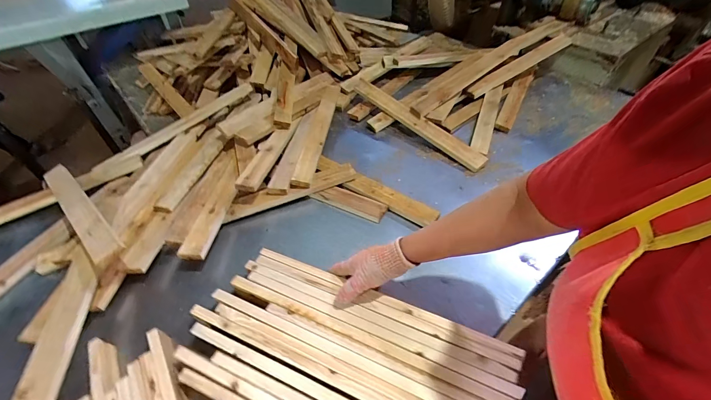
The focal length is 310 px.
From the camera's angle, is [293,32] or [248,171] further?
[293,32]

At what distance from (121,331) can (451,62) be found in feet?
4.389

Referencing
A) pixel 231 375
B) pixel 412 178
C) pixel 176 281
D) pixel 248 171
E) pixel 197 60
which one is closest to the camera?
pixel 231 375

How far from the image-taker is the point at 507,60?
1129 mm

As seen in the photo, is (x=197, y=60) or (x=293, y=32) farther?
(x=293, y=32)

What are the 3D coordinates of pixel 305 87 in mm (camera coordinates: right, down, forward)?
(-183, -415, 1137)

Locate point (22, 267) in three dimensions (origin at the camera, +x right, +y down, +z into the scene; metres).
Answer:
(-0.730, 0.149, 0.676)

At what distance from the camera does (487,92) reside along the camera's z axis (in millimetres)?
1080

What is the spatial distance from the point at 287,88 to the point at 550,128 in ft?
2.940

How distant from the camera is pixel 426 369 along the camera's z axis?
0.477 metres

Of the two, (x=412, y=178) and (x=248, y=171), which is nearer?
(x=248, y=171)

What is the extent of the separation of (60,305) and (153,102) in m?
0.895

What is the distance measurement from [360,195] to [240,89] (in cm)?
58.0

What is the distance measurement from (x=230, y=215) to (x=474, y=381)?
0.600 metres

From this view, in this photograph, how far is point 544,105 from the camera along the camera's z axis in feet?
3.601

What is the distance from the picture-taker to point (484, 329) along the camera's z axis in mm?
569

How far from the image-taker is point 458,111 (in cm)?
102.2

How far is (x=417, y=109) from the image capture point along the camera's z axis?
0.993m

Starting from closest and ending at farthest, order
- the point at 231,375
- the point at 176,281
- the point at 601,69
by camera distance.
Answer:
the point at 231,375, the point at 176,281, the point at 601,69

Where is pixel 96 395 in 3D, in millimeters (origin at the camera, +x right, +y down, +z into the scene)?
(-396, 298, 470)

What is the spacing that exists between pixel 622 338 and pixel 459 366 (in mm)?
313

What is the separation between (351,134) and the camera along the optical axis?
1.011m

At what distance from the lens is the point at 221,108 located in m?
1.090
